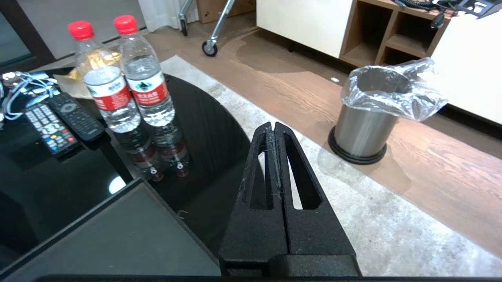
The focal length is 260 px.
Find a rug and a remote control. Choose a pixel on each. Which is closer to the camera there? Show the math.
Rug: pixel (406, 245), depth: about 79.1 cm
Remote control: pixel (84, 124), depth: about 52.7 cm
Depths: 52.7 < 79.1
Answer: remote control
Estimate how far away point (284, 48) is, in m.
1.647
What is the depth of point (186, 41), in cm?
175.7
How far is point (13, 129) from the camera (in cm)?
55.7
